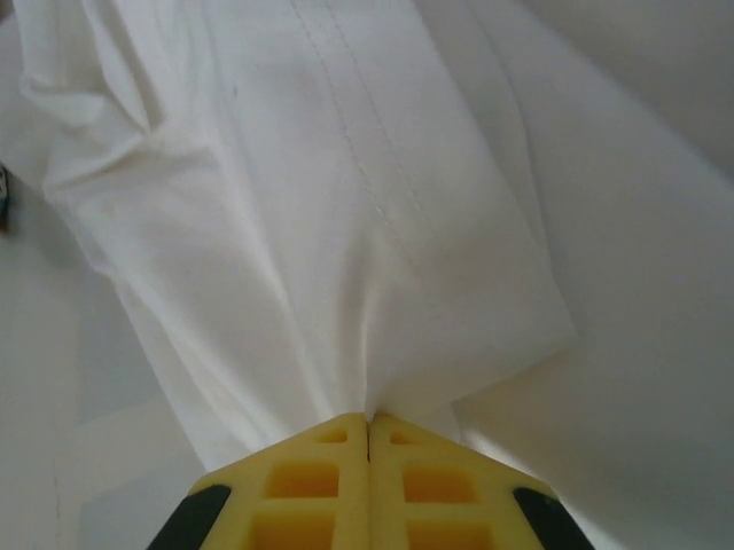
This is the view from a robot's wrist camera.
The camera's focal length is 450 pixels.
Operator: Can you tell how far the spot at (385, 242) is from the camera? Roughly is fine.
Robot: 11 cm
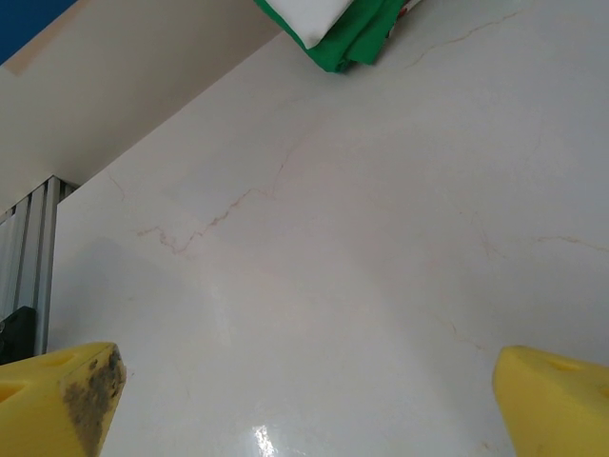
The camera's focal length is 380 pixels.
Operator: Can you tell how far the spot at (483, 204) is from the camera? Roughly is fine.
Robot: 22 cm
